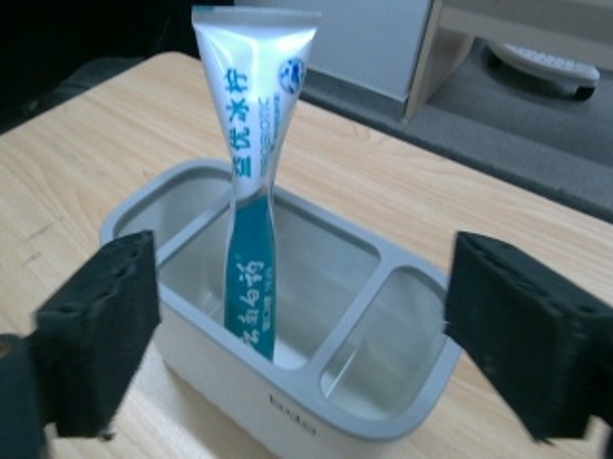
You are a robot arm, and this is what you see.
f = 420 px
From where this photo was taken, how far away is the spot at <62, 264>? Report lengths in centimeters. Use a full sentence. The spot at <62, 264> sits 29.4 cm from the camera.
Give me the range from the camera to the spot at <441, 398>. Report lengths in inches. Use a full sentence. The distance between the lens and the spot at <441, 398> is 10.0 in.
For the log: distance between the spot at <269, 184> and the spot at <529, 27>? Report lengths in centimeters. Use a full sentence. The spot at <269, 184> and the spot at <529, 27> are 126.4 cm apart.
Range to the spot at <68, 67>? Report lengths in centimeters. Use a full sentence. The distance from the camera to the spot at <68, 67> is 135.5 cm.
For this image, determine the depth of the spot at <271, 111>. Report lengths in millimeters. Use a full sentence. From the lens, the spot at <271, 111> is about 150 mm away.
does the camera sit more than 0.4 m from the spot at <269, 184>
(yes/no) no
